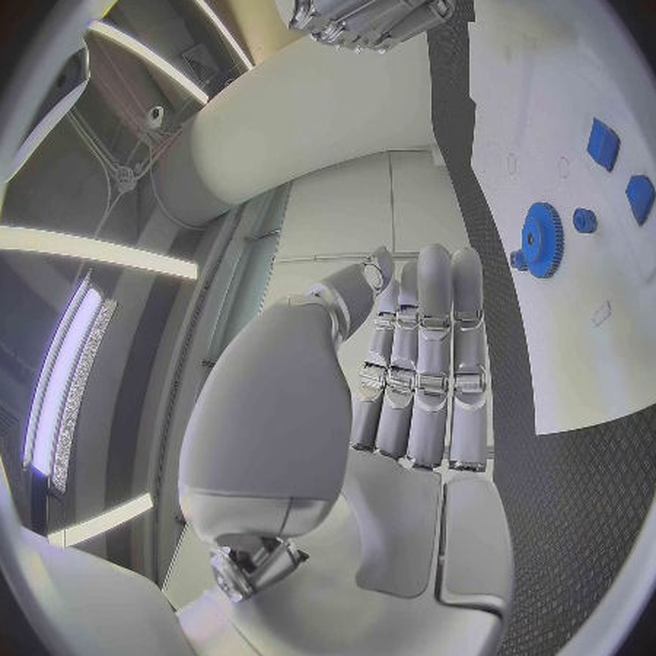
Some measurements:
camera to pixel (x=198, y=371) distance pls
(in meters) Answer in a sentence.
Pixel (x=198, y=371) sits about 1.42 m away.
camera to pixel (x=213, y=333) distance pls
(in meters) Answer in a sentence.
Pixel (x=213, y=333) sits about 1.63 m away.
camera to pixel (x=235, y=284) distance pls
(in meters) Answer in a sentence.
Pixel (x=235, y=284) sits about 1.87 m away.
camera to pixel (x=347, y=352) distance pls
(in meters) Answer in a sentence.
Pixel (x=347, y=352) sits about 1.02 m away.
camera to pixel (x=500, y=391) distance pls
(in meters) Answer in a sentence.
Pixel (x=500, y=391) sits about 0.25 m away.
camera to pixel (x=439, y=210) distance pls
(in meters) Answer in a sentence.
Pixel (x=439, y=210) sits about 1.15 m away.
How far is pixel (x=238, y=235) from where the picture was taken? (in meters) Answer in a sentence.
That's 1.94 m.
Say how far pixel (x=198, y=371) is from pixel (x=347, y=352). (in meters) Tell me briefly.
Straight line: 1.24 m.
